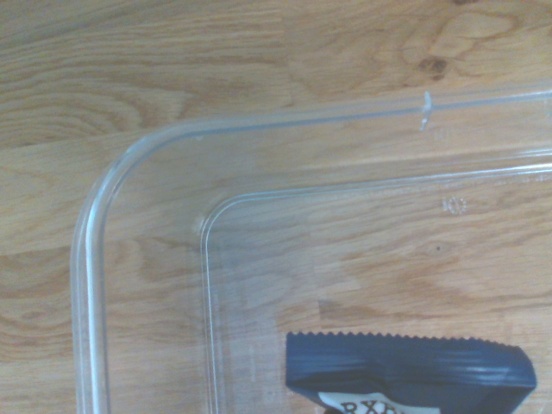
Depth reading at the spot at (x=437, y=215)? In centimetres, please. Round it. 23
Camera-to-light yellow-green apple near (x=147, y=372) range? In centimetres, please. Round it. no light yellow-green apple visible
I'm wondering how far the spot at (x=185, y=44) is from the spot at (x=398, y=329). In centimetres, please. Round it. 16
